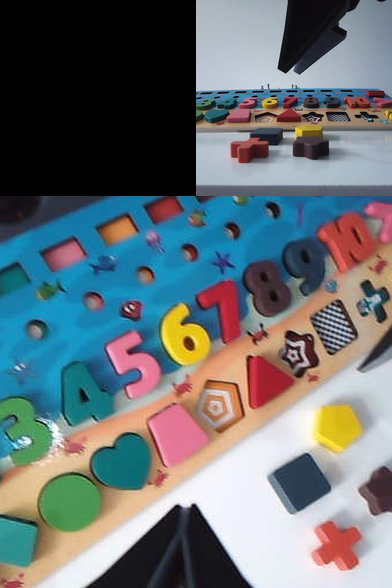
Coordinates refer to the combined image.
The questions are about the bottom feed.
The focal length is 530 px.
Distance the end effector must still advance to draw level with the cube at (299, 483)?
(1) 390 mm (2) 196 mm

2

The gripper needs to line up with the cube at (299, 483); what side-to-side move does that take?
(1) 56 mm right (2) 56 mm left

1

